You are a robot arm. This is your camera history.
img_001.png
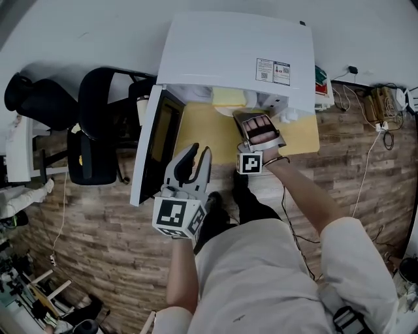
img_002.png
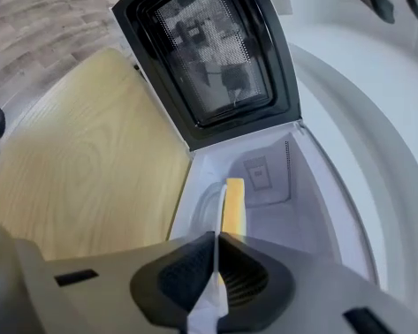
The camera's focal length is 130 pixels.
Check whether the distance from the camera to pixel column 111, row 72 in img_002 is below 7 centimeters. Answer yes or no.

No.

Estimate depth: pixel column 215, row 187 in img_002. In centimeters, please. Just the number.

28.6

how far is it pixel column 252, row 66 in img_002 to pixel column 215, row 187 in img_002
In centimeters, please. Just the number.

24.4

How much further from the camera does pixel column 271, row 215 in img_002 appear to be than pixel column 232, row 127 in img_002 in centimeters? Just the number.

14.0

